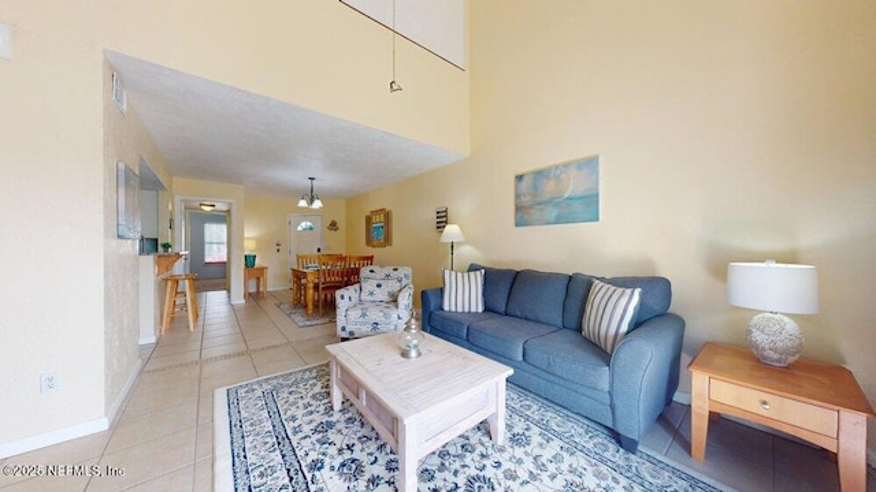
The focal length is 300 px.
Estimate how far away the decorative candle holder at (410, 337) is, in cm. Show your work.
Edge pixels: (412, 311), (409, 359)
True size ~ 29.7 cm
Size in pixels = sqrt((412 - 409)**2 + (359 - 311)**2) = 48 px
Depth = focal length * true size / size in pixels = 300 * 29.7 / 48 = 185.6 cm
